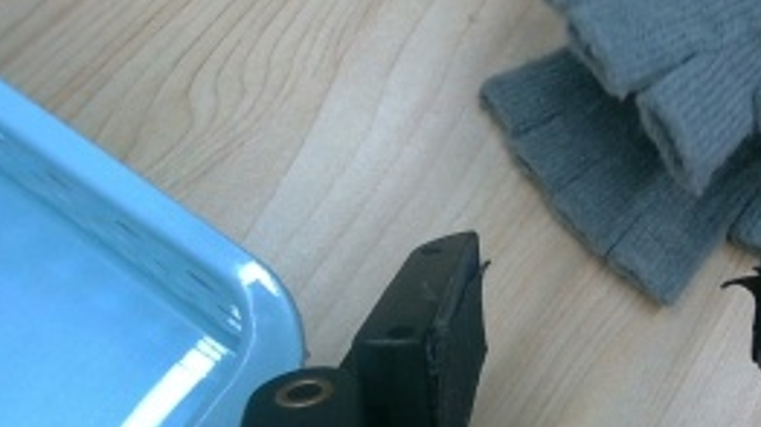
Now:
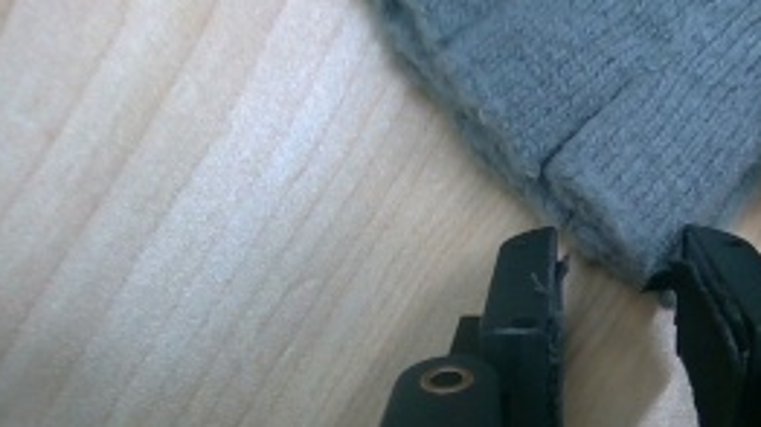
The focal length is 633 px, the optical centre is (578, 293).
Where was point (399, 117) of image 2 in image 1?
[510, 197]
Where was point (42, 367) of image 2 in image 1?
[312, 310]
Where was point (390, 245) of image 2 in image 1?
[505, 261]
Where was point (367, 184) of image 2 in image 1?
[493, 226]
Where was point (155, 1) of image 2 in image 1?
[385, 122]
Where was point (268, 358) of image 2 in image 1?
hidden
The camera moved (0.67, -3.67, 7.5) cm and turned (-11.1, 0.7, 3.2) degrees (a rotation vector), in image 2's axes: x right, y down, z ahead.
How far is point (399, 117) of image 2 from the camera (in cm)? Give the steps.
Same point in image 1: (510, 197)
Lens distortion: small
Without the rotation = (510, 197) rotated by (11.1, -0.7, -3.2) degrees = (489, 70)
Shift in x = 489 - 399 = 90 px
Pixels from centre = 489 - 578 = -89 px
Depth = (focal length × move right - pixels from centre × move ahead) / shift = (633 × 0.67 - (-89) × 7.5) / 90 = (424.11 - (-667.5)) / 90 = 1091.61 / 90 = 12.1 cm
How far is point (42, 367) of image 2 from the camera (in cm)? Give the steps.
Same point in image 1: (312, 310)
Lens distortion: small
Without the rotation = (312, 310) rotated by (11.1, -0.7, -3.2) degrees = (298, 202)
Shift in x = 298 - 42 = 256 px
Pixels from centre = 298 - 578 = -280 px
Depth = (focal length × move right - pixels from centre × move ahead) / shift = (633 × 0.67 - (-280) × 7.5) / 256 = (424.11 - (-2100)) / 256 = 2524.11 / 256 = 9.9 cm
